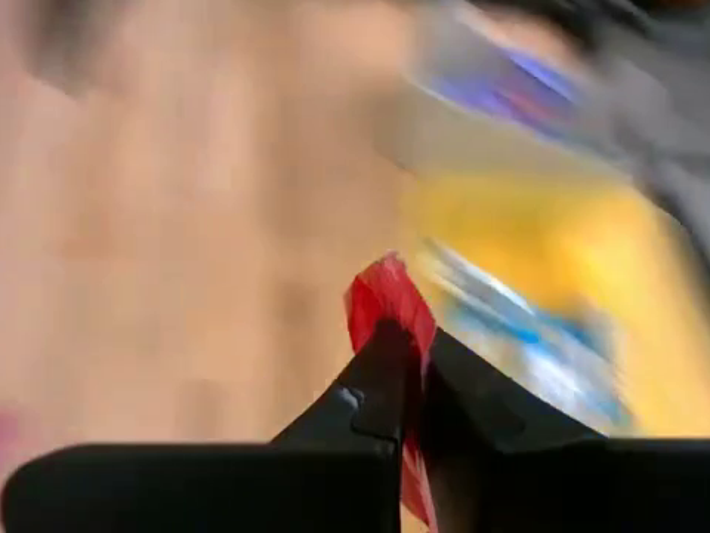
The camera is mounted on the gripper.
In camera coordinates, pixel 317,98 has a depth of 411 mm.
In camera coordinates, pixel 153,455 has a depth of 35 mm.
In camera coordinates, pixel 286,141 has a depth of 380 mm.
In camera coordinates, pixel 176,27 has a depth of 420 mm.
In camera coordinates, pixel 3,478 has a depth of 234 mm.
